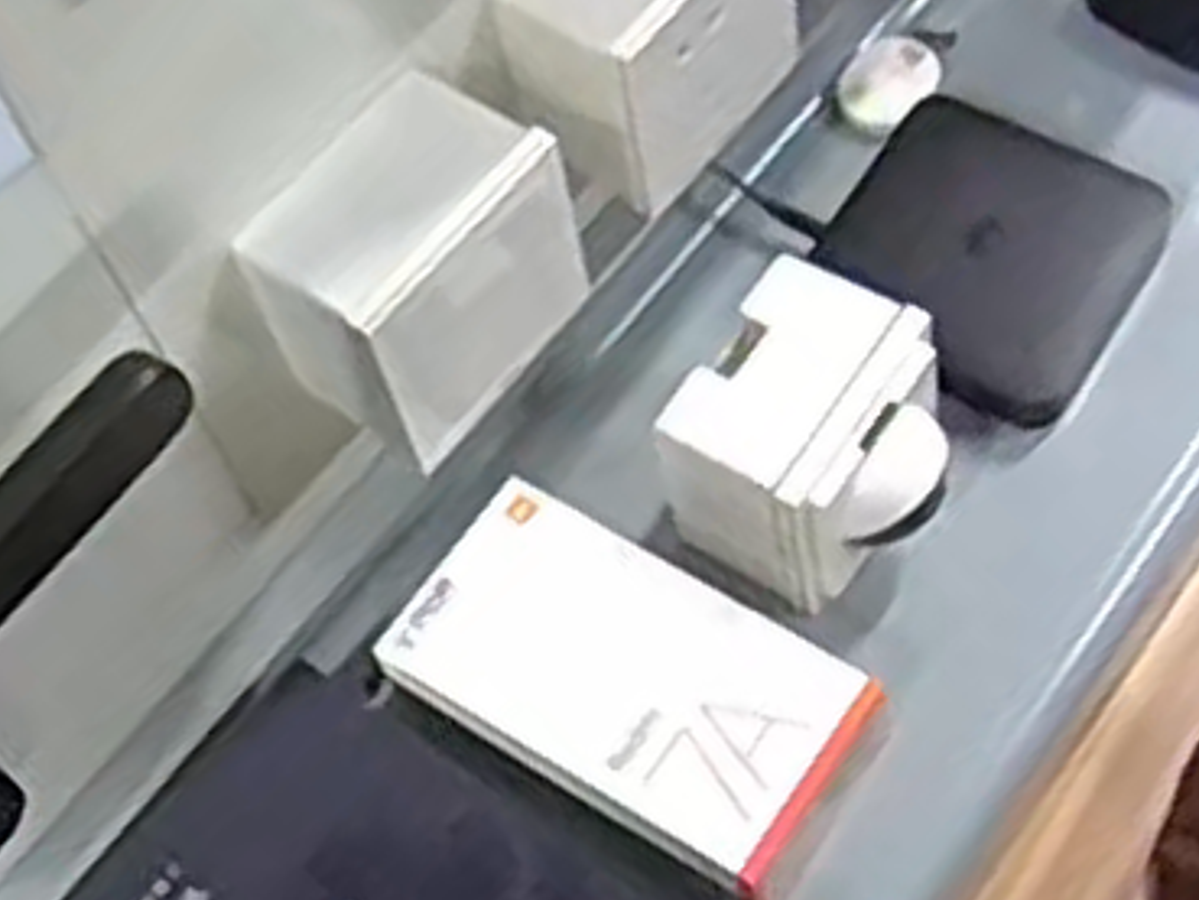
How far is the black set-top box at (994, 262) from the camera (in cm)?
80.0
